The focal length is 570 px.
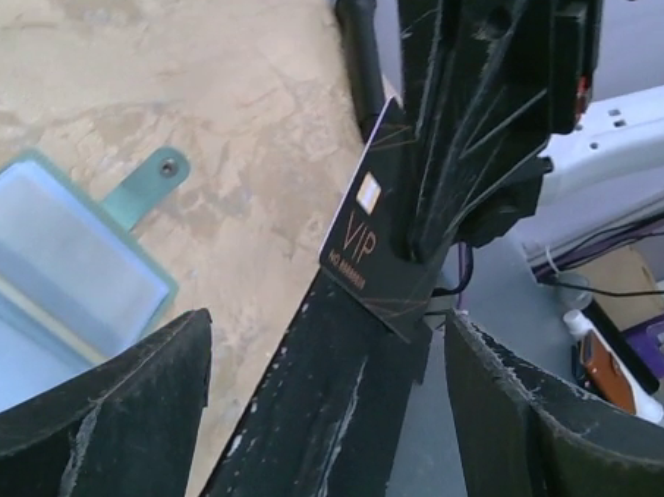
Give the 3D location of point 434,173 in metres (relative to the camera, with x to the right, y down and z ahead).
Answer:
(0.034, -0.024, 0.185)

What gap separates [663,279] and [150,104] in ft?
2.702

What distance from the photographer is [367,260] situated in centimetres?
17.1

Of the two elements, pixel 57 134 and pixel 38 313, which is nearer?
pixel 38 313

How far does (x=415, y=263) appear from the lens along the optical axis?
19.5 centimetres

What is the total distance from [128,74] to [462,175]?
257 millimetres

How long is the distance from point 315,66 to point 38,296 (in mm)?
398

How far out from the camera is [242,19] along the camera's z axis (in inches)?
19.83

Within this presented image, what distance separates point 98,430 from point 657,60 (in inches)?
28.78

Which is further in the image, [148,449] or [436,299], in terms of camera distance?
[436,299]

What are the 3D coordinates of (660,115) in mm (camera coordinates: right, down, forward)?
(243, -99, 407)

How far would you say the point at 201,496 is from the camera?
279 mm

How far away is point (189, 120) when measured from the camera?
1.285 ft

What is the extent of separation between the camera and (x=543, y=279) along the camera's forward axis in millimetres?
784

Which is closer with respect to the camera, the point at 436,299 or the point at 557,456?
the point at 557,456

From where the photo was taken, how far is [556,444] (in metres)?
0.070

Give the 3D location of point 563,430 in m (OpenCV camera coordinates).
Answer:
(0.031, 0.024, 0.075)

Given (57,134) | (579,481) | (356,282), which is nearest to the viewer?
(579,481)

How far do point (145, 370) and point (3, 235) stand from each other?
18.1 centimetres

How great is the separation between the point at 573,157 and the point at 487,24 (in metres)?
0.267

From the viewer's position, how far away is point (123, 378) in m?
0.100

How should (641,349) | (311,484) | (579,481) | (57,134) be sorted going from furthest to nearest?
(641,349), (311,484), (57,134), (579,481)

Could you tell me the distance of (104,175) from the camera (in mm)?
317
